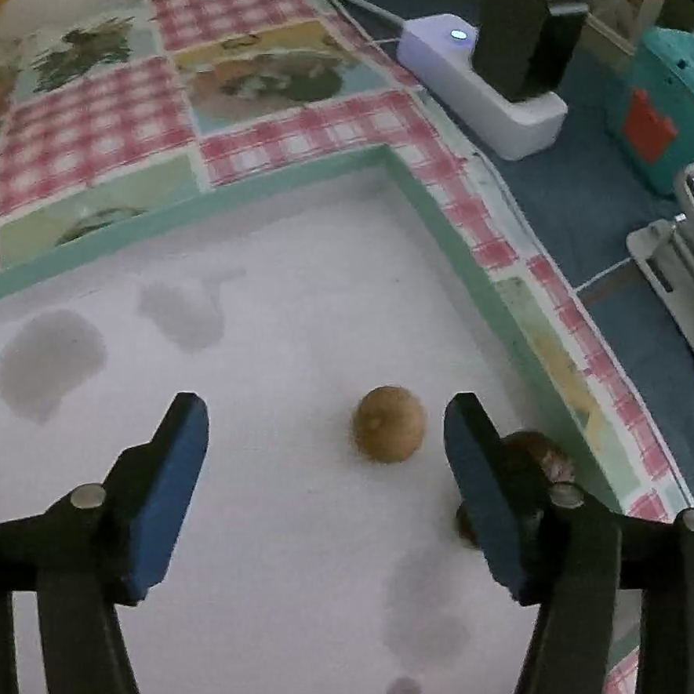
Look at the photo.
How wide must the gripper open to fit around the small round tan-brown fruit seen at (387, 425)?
About 25 millimetres
